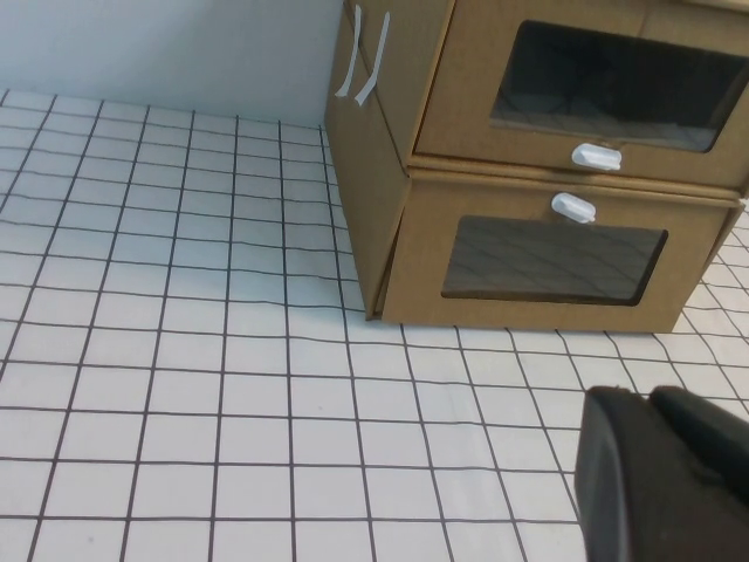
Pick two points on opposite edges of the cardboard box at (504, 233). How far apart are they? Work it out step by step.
Physical size ≈ 36.3 cm
Edge pixels: (333, 157), (679, 311)
Apparent size = √((679 - 333)² + (311 - 157)²) = 379 px
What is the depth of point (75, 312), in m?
0.531
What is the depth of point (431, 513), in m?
0.456
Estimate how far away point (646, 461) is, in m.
0.089
